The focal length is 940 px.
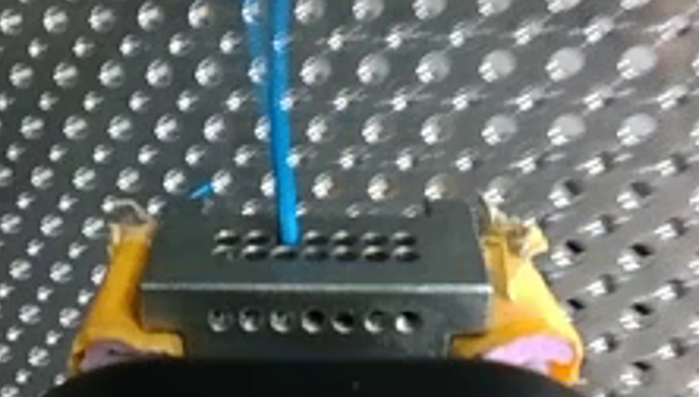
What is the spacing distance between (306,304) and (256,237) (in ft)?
0.045

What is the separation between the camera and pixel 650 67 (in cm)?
27.7

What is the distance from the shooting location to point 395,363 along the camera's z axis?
89mm

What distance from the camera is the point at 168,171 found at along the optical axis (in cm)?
34.5

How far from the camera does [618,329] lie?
305 mm

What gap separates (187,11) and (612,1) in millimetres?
139

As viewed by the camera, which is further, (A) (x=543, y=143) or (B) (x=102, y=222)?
(B) (x=102, y=222)

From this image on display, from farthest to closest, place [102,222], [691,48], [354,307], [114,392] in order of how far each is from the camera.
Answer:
[102,222] → [691,48] → [354,307] → [114,392]

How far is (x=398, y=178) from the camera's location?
1.033 feet

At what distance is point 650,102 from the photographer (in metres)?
0.280

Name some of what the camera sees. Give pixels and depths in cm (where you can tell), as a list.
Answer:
- connector [310,253]: 12.0 cm
- blue cable [278,51]

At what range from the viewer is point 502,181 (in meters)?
0.303

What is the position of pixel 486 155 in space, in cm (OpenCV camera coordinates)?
(4.4, -1.4, 30.2)

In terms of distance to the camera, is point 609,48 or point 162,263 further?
point 609,48

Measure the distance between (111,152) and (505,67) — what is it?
0.152 m

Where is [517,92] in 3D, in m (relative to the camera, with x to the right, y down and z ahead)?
(0.052, -0.032, 0.292)

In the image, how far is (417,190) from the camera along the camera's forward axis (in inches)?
12.37

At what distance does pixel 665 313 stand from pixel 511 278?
193 millimetres
